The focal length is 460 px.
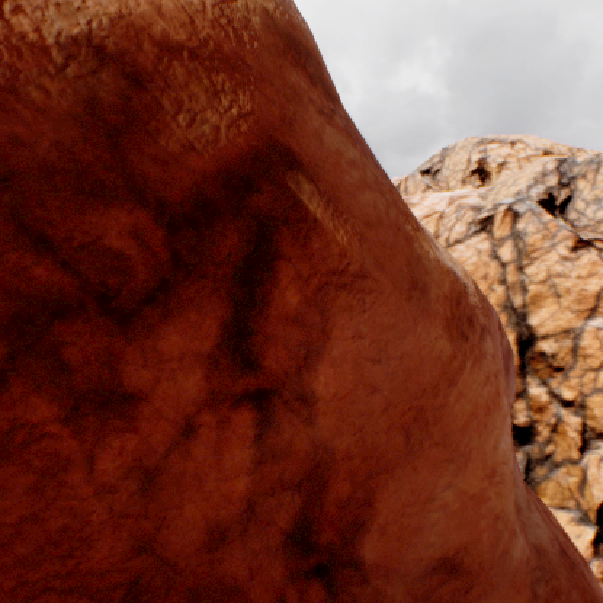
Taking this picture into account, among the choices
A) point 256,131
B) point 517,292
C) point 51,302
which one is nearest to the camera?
point 51,302

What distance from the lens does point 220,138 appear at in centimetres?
290

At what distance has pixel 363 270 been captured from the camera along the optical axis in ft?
11.1

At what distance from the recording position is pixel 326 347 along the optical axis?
3243 mm

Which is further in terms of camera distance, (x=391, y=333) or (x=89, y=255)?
(x=391, y=333)

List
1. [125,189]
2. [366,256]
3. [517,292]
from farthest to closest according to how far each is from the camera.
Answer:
1. [517,292]
2. [366,256]
3. [125,189]

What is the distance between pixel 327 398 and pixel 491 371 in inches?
82.1

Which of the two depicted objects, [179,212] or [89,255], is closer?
[89,255]

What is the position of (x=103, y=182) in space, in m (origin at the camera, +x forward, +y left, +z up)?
(2.61, 1.07, 0.62)

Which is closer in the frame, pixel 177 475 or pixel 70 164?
pixel 70 164

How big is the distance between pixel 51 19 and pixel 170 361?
189 centimetres

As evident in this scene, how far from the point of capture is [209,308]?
284 cm

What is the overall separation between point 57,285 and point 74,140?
770 millimetres

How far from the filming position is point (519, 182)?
83.0 ft

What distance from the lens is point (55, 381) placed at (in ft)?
8.14

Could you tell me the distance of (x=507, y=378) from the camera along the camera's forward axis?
6263mm

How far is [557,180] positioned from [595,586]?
73.9ft

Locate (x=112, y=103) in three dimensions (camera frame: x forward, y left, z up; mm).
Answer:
(2684, 1029, 1052)

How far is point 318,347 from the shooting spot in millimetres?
3214

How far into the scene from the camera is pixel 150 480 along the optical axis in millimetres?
2710

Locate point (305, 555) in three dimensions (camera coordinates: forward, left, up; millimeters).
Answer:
(3278, -31, -1916)

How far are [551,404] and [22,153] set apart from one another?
23.1 m

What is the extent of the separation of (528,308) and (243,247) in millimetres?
22089
